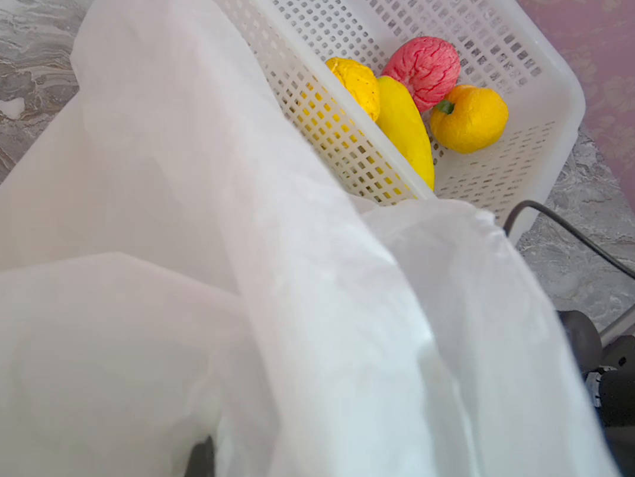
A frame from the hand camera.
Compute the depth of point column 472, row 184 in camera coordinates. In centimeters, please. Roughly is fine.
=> The camera is 45cm from point column 472, row 184.
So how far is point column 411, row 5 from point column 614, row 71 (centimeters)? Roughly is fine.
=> roughly 40cm
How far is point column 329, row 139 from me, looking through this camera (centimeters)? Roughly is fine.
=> 35cm.
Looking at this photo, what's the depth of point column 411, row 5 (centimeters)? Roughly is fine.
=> That's 47cm.
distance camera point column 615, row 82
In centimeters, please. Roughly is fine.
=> It's about 71cm away.
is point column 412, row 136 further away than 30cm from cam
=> yep
